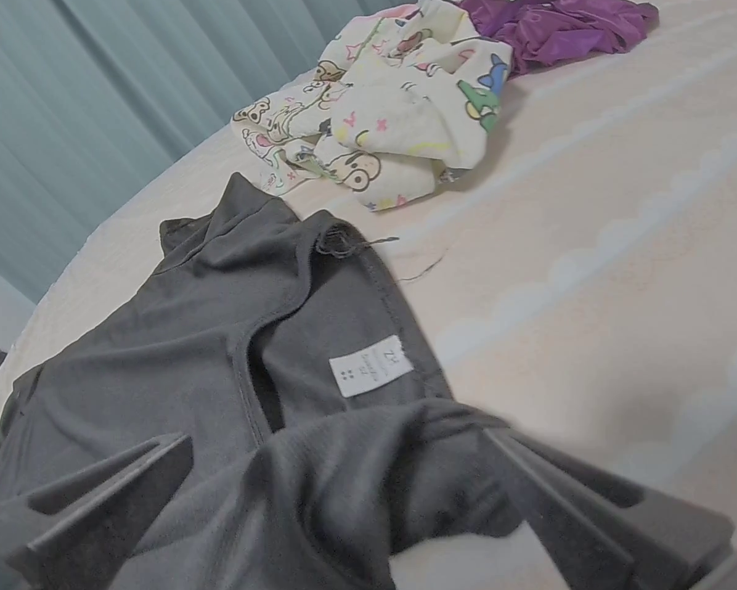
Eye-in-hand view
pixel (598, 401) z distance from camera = 94 mm
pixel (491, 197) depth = 173 mm
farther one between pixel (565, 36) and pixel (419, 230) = Pixel (565, 36)
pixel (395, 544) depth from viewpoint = 91 mm
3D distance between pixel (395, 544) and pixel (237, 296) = 170 mm
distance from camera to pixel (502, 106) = 233 mm
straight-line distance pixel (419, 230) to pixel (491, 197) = 46 mm
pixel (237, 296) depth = 203 mm
